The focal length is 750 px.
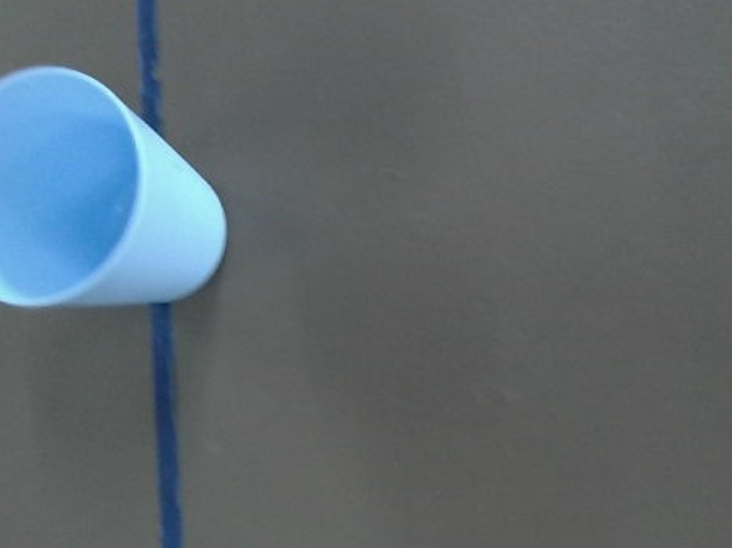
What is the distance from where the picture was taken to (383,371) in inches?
11.54

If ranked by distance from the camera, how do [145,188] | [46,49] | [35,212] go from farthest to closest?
[46,49]
[35,212]
[145,188]

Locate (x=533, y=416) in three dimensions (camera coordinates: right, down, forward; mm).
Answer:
(63, 53, 277)

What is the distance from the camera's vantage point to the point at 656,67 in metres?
0.282

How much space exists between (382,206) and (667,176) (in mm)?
109

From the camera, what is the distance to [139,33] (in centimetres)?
33.9

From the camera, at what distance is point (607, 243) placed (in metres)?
0.278

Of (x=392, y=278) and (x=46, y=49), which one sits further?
(x=46, y=49)

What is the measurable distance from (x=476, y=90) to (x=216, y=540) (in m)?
0.207

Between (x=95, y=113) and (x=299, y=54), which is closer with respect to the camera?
(x=95, y=113)

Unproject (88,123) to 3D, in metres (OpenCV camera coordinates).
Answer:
(-0.108, -0.059, 0.303)

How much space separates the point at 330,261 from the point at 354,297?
18 millimetres

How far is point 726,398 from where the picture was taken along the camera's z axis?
0.856 ft

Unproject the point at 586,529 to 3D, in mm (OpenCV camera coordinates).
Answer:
(80, 93, 267)

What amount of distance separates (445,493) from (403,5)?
194 millimetres

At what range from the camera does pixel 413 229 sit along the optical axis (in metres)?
0.297

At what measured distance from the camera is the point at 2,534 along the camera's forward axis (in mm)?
326

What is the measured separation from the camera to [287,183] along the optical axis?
313 mm

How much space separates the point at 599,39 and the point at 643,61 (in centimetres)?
1.9

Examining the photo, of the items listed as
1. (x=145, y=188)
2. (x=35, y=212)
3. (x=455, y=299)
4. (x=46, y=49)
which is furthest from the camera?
(x=46, y=49)

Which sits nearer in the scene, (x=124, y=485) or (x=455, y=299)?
(x=455, y=299)

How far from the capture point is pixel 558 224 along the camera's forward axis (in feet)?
0.931
